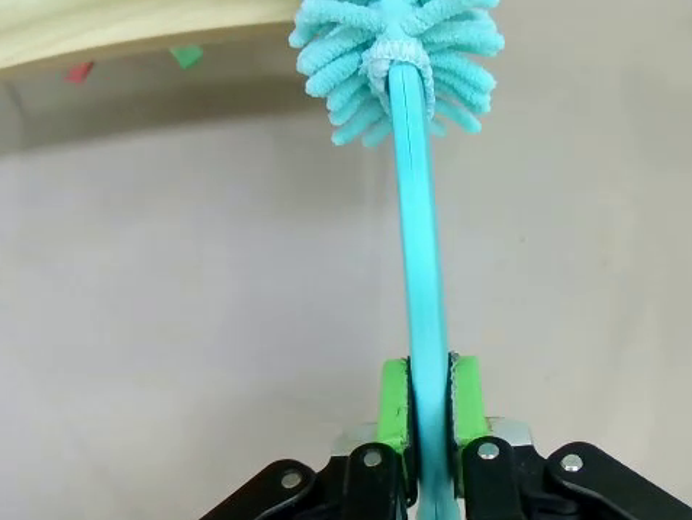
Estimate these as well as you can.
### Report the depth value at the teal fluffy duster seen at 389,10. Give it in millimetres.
143

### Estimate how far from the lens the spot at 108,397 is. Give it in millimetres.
366

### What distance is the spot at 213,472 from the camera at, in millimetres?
368

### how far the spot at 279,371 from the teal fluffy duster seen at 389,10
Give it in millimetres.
291

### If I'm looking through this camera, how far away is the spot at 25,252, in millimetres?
370

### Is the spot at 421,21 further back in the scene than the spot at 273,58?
no

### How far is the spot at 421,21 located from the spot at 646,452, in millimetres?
437

